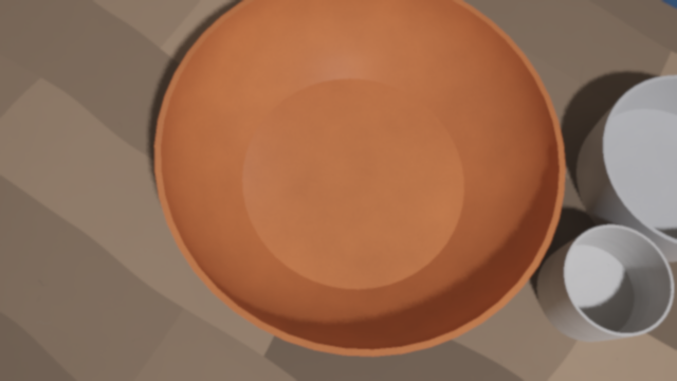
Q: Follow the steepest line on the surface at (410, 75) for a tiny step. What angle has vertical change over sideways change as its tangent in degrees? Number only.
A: 40
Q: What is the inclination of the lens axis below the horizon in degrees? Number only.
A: 71
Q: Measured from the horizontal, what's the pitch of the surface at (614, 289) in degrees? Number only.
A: 0
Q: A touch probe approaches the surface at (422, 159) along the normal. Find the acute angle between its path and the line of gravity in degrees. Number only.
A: 0
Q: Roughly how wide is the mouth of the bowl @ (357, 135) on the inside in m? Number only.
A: 0.17
